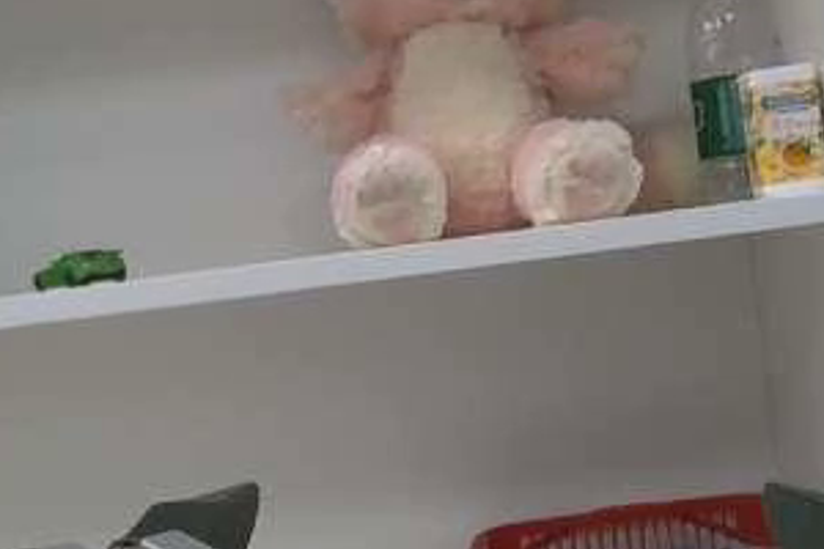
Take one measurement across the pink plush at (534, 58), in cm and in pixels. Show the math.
True size: about 19.2 cm
Edge pixels: (362, 62), (637, 56)
Apparent size = sqrt((637 - 362)^2 + (62 - 56)^2) = 275 px
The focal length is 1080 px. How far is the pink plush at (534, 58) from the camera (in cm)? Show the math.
Distance from the camera = focal length * true size / apparent size = 1080 * 19.2 / 275 = 75.4 cm
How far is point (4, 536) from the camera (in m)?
0.868
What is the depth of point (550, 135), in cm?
66.5
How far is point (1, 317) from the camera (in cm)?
62.3
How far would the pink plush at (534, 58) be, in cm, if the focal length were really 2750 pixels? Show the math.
Distance from the camera = focal length * true size / apparent size = 2750 * 19.2 / 275 = 192.0 cm
